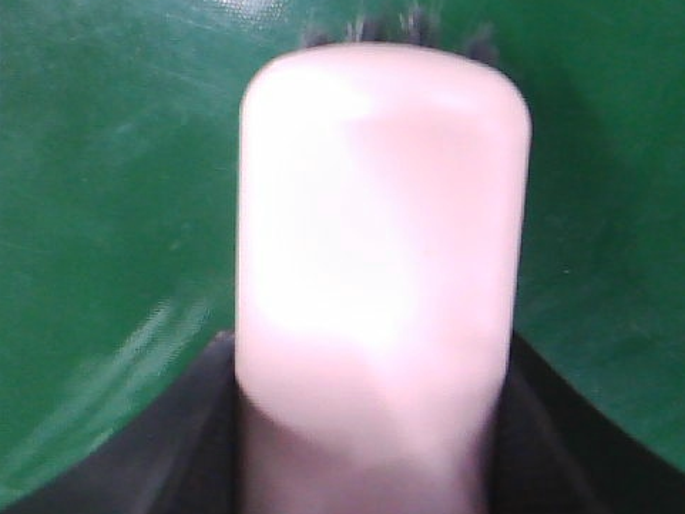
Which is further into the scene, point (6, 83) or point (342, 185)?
point (6, 83)
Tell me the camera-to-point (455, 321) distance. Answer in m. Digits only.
0.102
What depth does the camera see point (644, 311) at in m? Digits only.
0.195
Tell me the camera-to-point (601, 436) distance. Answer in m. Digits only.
0.086
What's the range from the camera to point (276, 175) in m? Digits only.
0.099
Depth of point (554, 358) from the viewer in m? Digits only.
0.205
